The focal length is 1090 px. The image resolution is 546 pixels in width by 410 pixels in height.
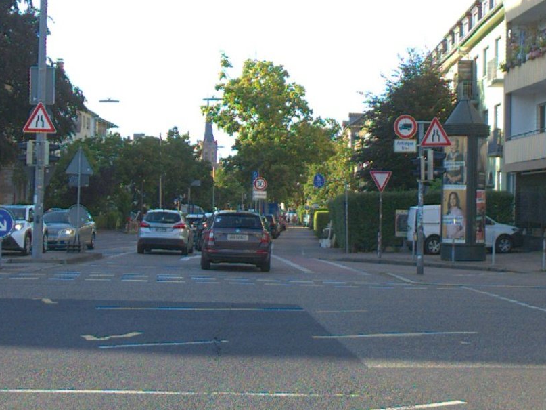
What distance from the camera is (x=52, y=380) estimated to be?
8.66 m

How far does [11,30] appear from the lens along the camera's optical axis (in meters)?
60.5

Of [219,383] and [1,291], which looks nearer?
[219,383]

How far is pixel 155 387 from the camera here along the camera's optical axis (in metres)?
8.55

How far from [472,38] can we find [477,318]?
4317cm

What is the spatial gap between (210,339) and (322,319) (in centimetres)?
271

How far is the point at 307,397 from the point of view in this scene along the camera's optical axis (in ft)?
27.0

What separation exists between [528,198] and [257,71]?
2586cm

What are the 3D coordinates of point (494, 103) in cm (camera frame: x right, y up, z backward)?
(1049, 458, -5169)

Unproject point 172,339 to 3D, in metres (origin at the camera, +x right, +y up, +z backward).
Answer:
(-1.08, -1.38, -11.82)

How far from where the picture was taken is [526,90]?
44.8m

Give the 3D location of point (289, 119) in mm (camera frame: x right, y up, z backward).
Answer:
(989, 4917, -65900)

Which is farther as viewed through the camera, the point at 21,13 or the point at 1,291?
the point at 21,13

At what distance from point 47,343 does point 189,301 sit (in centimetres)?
553

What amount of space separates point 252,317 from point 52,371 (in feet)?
17.0

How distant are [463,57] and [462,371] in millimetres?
53299

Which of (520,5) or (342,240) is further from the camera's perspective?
(342,240)

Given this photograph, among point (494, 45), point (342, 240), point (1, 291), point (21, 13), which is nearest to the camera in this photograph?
point (1, 291)

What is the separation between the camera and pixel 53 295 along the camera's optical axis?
17170 millimetres

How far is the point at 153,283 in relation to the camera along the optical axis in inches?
800

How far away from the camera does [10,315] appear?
13.7 metres

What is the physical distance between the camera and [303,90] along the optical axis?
63855 millimetres

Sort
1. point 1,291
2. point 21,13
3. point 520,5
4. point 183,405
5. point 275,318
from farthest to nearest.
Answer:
point 21,13 → point 520,5 → point 1,291 → point 275,318 → point 183,405
